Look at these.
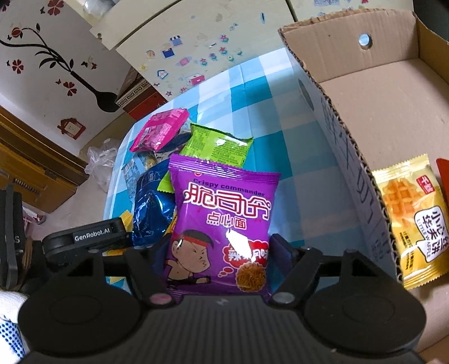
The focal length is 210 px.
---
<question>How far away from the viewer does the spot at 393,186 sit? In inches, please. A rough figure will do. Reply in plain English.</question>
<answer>That's 4 inches.</answer>
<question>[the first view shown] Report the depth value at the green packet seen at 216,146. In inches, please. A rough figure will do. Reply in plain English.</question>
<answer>The depth is 8 inches.</answer>
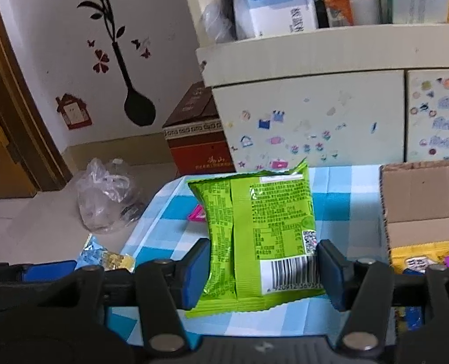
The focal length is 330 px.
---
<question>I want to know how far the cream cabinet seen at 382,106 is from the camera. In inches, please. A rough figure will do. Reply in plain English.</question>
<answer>About 15 inches.</answer>
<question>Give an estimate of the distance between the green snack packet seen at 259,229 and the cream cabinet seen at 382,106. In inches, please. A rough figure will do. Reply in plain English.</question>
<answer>approx 13 inches</answer>
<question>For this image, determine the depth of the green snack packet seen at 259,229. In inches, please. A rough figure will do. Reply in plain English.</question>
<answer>The depth is 6 inches.</answer>
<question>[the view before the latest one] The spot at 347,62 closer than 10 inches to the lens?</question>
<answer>Yep.</answer>
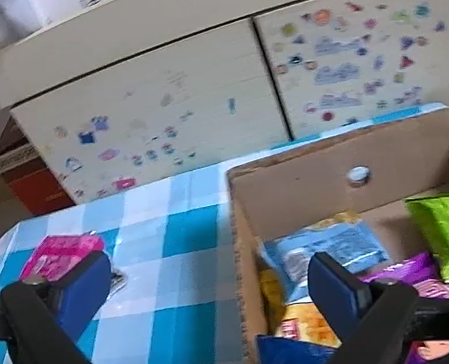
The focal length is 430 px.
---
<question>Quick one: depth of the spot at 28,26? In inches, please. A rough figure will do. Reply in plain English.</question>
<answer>It's 14 inches away.</answer>
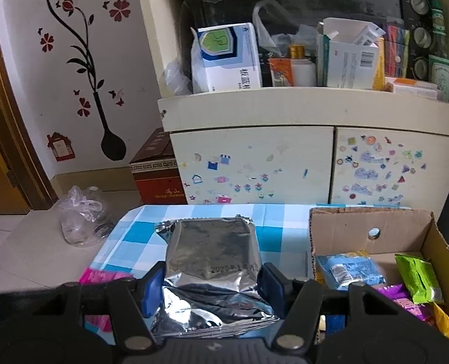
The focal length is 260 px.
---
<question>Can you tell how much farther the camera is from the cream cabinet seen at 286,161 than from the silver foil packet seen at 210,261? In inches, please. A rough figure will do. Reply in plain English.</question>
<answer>11 inches farther.</answer>
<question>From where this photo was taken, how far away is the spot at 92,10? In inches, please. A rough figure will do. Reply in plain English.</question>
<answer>Approximately 28 inches.</answer>
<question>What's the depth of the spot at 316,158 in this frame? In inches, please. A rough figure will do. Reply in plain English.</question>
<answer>I'd say 15 inches.</answer>
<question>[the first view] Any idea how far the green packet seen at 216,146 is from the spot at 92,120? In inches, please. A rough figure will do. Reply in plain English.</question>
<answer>About 41 inches, straight-line.</answer>
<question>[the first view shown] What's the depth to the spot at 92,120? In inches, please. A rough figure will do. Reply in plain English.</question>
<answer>Close to 36 inches.</answer>
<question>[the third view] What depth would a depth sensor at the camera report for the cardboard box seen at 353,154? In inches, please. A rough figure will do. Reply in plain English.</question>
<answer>About 12 inches from the camera.</answer>
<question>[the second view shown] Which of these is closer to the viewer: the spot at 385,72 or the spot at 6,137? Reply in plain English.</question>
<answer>The spot at 385,72 is nearer.</answer>
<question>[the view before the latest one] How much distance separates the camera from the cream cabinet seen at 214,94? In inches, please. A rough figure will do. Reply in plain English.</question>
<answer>The cream cabinet seen at 214,94 sits about 16 inches away.</answer>
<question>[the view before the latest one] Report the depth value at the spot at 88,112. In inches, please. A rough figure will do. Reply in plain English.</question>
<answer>16 inches, roughly.</answer>
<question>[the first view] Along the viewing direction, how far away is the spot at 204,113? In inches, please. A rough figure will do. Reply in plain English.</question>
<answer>About 11 inches.</answer>
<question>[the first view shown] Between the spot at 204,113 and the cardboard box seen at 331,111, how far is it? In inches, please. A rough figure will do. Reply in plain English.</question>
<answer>~8 inches</answer>
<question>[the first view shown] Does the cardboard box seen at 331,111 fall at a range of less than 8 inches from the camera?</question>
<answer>Yep.</answer>
